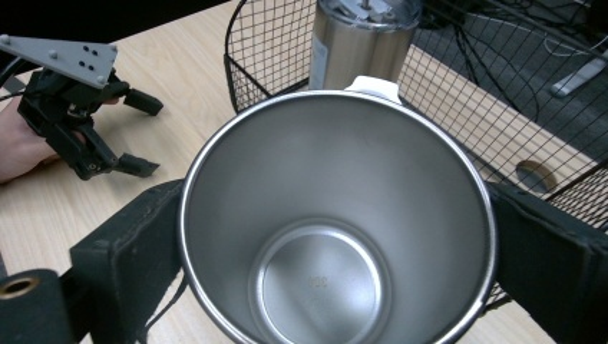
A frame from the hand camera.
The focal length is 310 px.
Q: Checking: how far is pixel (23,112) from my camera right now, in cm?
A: 28.6 cm
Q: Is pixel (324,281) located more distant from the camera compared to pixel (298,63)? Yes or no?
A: No
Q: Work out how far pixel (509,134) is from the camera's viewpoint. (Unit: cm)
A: 41.7 cm
